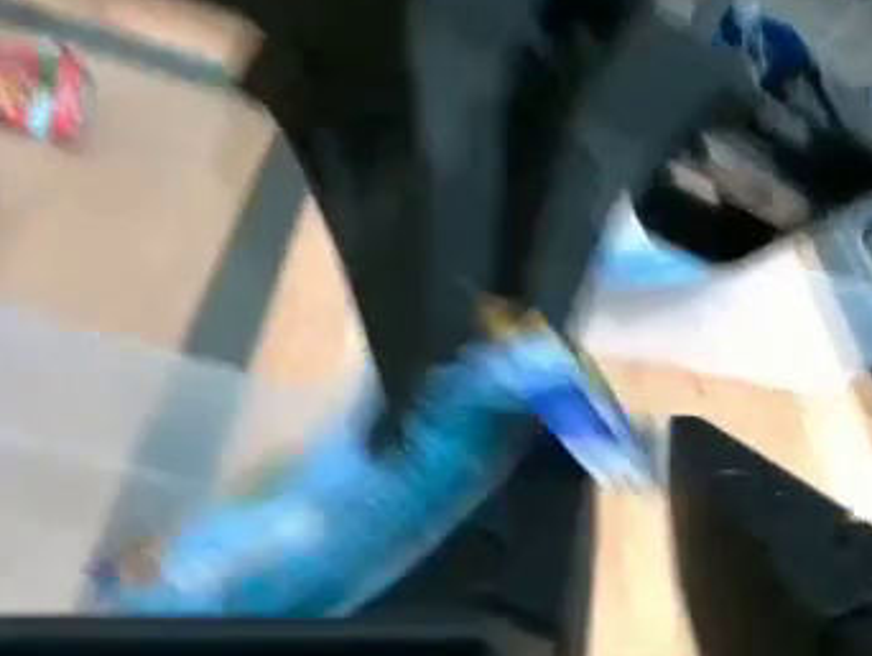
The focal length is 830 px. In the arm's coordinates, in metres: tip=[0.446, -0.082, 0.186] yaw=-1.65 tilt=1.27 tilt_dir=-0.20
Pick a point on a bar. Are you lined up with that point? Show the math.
Bar: at (373, 483)
Going straight down, the gripper lands: below the image
Offset right in the image: about -0.032 m
Offset up in the image: about -0.007 m (as if seen from straight overhead; perspective puts the point's pixel above the landing spot)
Image right, in the arm's axes = (cos(yaw), sin(yaw)) = (cos(-1.65), sin(-1.65)) = (-0.079, -0.997)
Image up, in the arm's axes = (-sin(yaw), cos(yaw)) = (0.997, -0.079)
Move = offset right * image right + offset up * image up = -0.032 * (-0.079, -0.997) + (-0.007) * (0.997, -0.079) = (-0.004, 0.032) m
Goal = tip + move = (0.446, -0.082) + (-0.004, 0.032) = (0.442, -0.050) m
Distance to move = sqrt((-0.004)^2 + 0.032^2) = 0.032 m
Lined up (within 0.02 m)? 0.032 >= 0.02, so no
